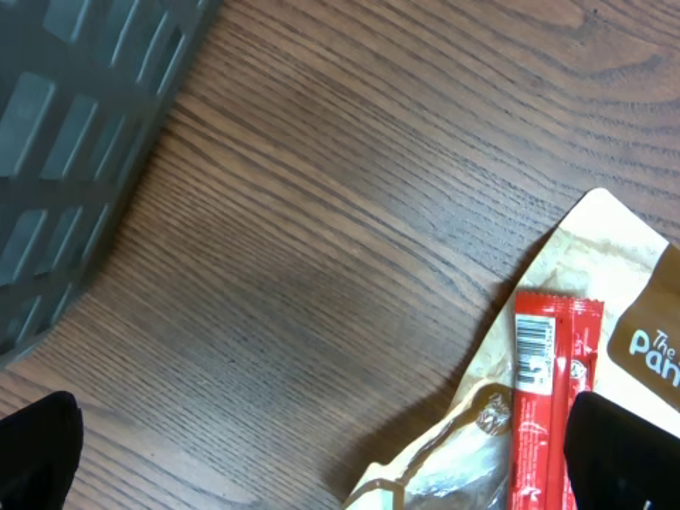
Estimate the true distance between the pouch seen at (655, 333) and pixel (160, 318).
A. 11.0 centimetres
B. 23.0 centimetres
B

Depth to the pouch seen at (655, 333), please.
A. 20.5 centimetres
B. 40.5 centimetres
A

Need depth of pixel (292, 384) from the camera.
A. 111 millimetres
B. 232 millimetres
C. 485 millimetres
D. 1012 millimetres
B

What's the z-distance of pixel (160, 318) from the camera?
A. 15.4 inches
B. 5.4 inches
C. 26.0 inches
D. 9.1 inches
D

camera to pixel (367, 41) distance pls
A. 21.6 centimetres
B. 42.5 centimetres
A

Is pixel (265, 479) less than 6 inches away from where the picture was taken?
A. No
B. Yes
A

